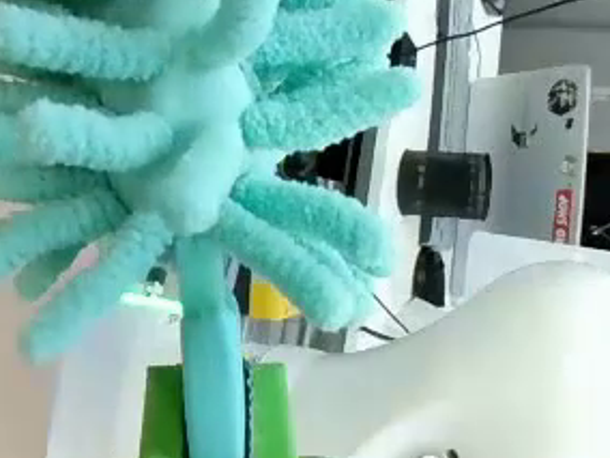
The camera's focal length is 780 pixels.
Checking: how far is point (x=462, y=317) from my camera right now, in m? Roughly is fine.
The depth is 0.41 metres.
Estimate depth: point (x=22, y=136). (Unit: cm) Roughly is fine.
That's 10 centimetres.
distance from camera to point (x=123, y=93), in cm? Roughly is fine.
11 centimetres, roughly.
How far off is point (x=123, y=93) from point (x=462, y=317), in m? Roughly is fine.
They're about 0.33 metres apart.
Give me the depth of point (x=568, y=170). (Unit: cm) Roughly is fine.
It's about 106 centimetres away.
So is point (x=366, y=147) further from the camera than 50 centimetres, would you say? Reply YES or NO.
YES.
